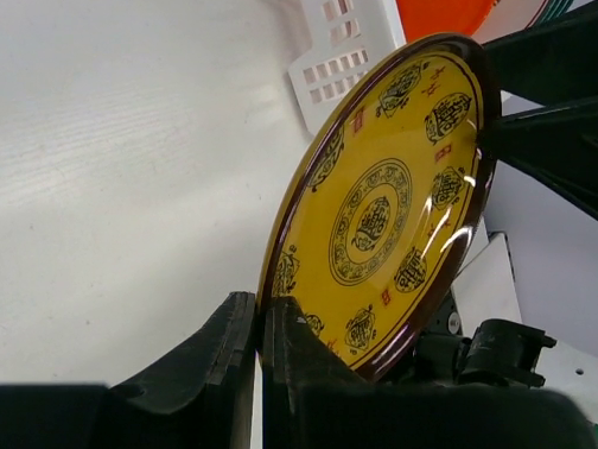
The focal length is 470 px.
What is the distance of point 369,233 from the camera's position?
0.610ft

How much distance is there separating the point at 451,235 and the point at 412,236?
0.024m

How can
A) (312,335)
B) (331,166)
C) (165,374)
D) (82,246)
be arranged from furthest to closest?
(82,246)
(331,166)
(312,335)
(165,374)

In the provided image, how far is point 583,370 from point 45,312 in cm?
47.1

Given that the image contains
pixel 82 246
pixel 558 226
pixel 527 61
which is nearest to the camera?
pixel 527 61

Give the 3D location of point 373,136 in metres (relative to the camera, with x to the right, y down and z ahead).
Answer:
(0.025, -0.030, 0.159)

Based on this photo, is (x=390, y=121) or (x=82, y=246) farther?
(x=82, y=246)

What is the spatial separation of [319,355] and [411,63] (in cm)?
10.1

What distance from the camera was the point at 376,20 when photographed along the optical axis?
1.089 ft

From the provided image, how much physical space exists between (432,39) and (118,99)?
25.7cm

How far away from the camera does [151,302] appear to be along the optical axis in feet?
1.120

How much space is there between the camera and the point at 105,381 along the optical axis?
31.5 centimetres

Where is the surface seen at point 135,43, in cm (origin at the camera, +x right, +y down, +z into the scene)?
(-12.1, -13.4, 34.5)

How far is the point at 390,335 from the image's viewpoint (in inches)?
8.71

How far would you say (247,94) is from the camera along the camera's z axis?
0.416 metres

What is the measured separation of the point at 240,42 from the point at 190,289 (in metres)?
0.219

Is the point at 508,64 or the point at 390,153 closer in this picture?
the point at 390,153

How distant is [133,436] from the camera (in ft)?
0.135

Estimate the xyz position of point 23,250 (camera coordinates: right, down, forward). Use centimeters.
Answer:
(-17.5, 1.6, 28.4)

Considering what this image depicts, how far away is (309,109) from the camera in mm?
448

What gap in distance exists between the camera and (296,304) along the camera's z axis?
4.94 inches

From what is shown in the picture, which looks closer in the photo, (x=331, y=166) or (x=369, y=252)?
(x=331, y=166)

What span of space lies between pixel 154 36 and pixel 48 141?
0.119 meters
